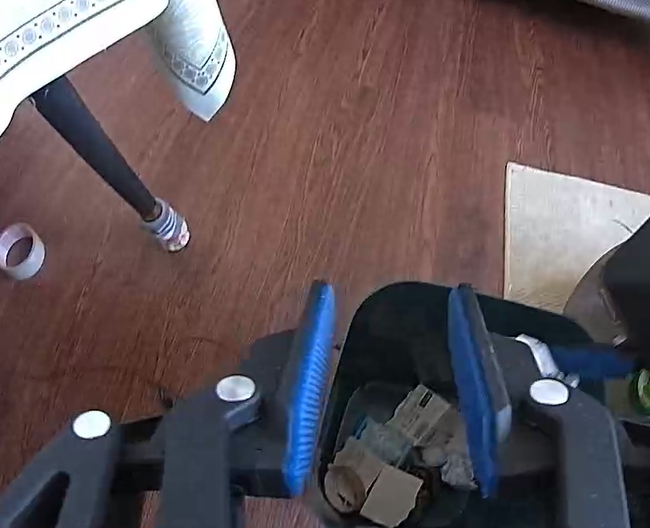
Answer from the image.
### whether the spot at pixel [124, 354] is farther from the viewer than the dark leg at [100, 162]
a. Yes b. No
a.

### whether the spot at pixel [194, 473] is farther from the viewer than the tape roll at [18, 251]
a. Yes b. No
b.

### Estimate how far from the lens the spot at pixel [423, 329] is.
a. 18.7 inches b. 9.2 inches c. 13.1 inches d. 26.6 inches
a.

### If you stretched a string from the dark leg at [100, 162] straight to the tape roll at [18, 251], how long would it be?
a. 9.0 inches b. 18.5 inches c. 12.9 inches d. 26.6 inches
c.

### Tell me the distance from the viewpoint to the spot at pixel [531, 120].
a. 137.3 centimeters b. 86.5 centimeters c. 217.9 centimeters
b.

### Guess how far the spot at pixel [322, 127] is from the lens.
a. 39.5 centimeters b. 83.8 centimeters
b.

